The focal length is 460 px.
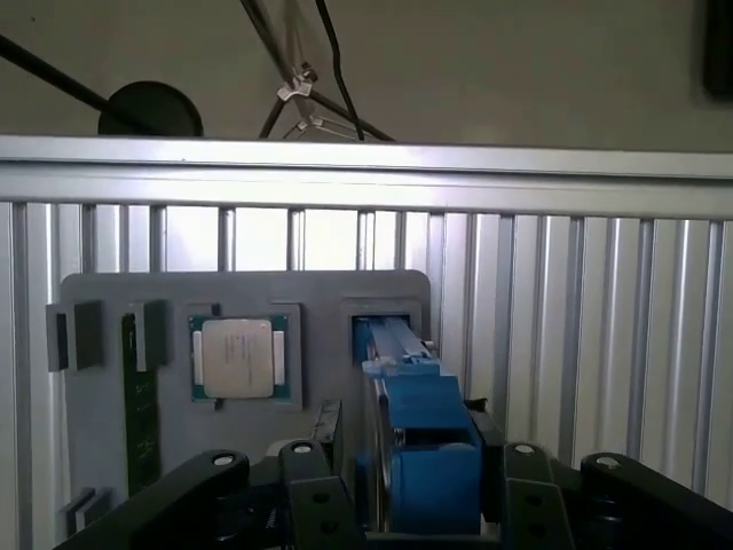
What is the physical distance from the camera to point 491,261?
0.257m

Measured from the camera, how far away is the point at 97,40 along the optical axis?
106.7 centimetres

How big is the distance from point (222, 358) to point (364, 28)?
1.042m

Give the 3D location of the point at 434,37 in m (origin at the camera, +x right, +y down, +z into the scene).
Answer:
(0.162, -0.575, 1.062)

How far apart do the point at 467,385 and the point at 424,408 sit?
14.9cm

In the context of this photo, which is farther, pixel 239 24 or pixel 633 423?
pixel 239 24

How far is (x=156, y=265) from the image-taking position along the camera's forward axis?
0.257 m

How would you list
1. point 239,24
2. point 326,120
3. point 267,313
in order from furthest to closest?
point 239,24 → point 326,120 → point 267,313

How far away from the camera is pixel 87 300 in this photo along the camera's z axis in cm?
24.5

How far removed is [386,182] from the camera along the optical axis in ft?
0.846

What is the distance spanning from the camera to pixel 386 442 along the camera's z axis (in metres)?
0.116

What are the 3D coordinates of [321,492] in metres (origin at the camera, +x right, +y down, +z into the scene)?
(-0.009, 0.042, 0.090)

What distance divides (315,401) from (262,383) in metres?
0.032

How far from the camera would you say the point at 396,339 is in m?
0.186

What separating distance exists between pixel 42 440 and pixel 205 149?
0.194 meters

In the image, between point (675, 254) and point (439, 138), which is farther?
point (439, 138)

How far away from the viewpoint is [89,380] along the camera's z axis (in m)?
0.252
